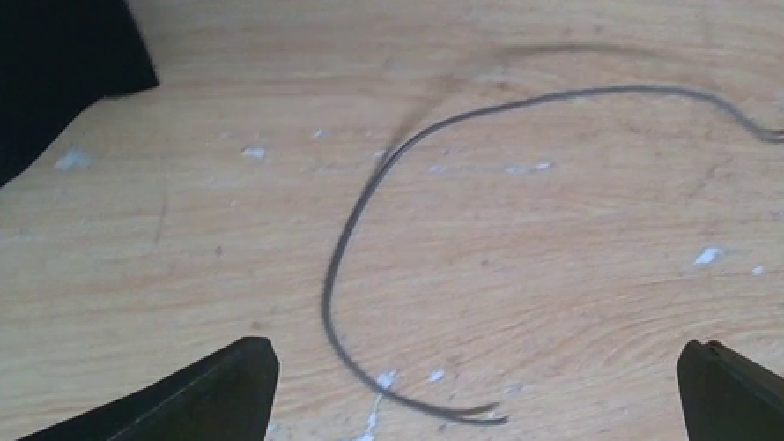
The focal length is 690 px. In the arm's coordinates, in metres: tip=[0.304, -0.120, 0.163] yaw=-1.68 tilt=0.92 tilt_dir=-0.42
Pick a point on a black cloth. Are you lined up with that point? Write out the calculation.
Black cloth: at (22, 30)
Spot straight below the gripper: (323, 315)
Error right in the image ≈ -0.105 m
Error up in the image ≈ 0.100 m
Image right, in the arm's axes = (cos(yaw), sin(yaw)) = (cos(-1.68), sin(-1.68)) = (-0.109, -0.994)
Image up, in the arm's axes = (-sin(yaw), cos(yaw)) = (0.994, -0.109)
Move = error right * image right + error up * image up = -0.105 * (-0.109, -0.994) + 0.100 * (0.994, -0.109) = (0.111, 0.093) m
Goal = tip + move = (0.304, -0.120) + (0.111, 0.093) = (0.415, -0.027) m
Distance to move = sqrt(0.111^2 + 0.093^2) = 0.145 m
Lined up (within 0.02 m)? 0.145 >= 0.02, so no
